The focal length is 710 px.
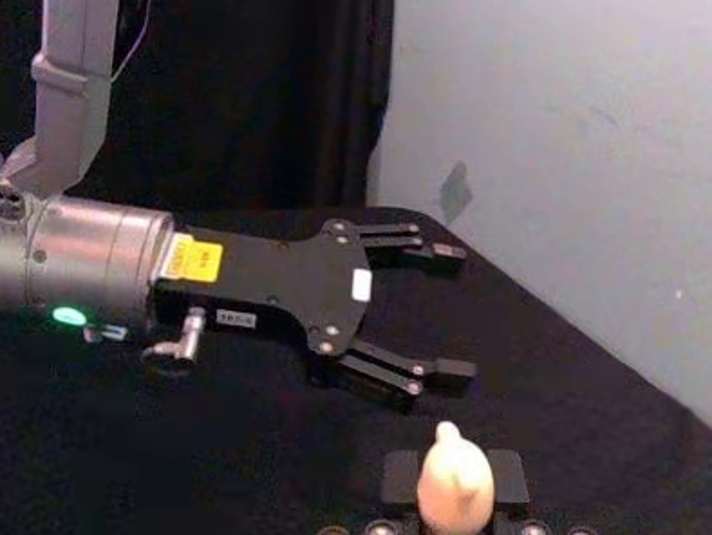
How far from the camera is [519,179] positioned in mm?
685

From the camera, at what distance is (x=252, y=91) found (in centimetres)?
90.8

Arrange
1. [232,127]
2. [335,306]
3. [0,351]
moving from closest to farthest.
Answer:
[335,306] < [0,351] < [232,127]

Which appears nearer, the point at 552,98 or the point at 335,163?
the point at 552,98

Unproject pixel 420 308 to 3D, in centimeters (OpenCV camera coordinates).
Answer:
(5.7, 3.5, 62.3)

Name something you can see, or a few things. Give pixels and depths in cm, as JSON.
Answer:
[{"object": "spoon", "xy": [454, 481], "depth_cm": 13.8}]

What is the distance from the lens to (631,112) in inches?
21.22

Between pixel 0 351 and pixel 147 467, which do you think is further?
pixel 0 351

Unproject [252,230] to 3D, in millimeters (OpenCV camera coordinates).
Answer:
(-108, -40, 762)

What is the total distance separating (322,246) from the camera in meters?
0.353

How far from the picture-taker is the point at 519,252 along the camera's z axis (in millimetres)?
697

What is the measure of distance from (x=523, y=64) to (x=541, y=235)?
0.165 m

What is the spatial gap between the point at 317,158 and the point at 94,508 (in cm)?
64.0

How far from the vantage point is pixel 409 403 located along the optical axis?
0.309 m

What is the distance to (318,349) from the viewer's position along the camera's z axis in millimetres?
308

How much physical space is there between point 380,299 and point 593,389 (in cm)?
20.3

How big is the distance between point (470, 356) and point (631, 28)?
11.23 inches

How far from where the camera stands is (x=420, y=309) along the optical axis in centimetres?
61.9
